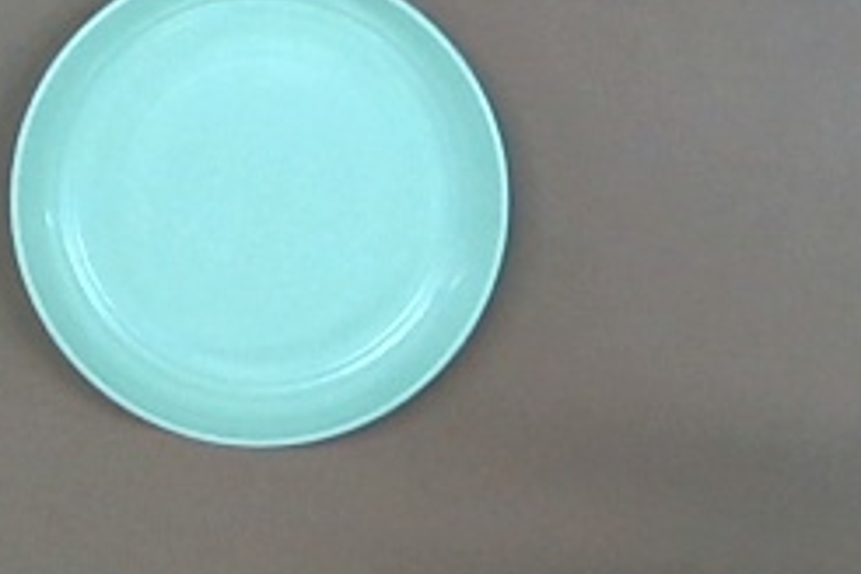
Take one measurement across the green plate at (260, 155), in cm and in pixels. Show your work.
Actual span ≈ 19.8 cm
Edge pixels: (12, 201), (505, 201)
Apparent span = 505 - 12 = 493 px
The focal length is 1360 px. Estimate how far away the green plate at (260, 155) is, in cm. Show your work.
Distance = focal length * actual span / apparent span = 1360 * 19.8 / 493 = 54.6 cm
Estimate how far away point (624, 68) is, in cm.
57.5
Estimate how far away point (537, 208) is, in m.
0.579
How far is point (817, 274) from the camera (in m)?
0.593
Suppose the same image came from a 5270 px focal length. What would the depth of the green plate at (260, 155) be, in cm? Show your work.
Distance = focal length * actual span / apparent span = 5270 * 19.8 / 493 = 211.7 cm
